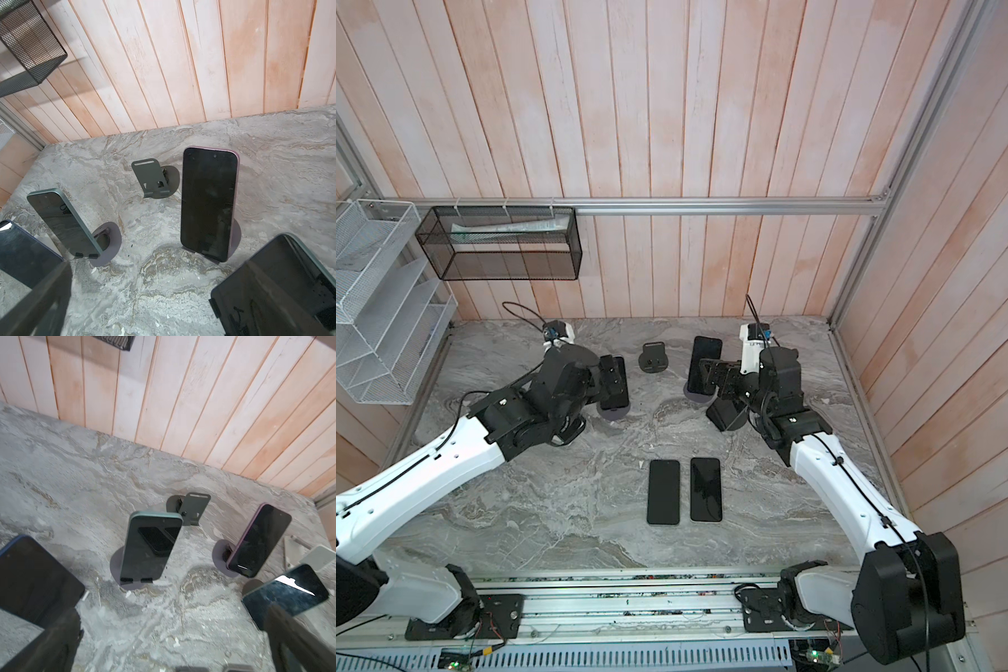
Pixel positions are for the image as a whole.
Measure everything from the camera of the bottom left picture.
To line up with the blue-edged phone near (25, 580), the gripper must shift left.
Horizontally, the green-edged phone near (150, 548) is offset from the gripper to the left.
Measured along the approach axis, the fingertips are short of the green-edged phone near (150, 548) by 16.0 cm.
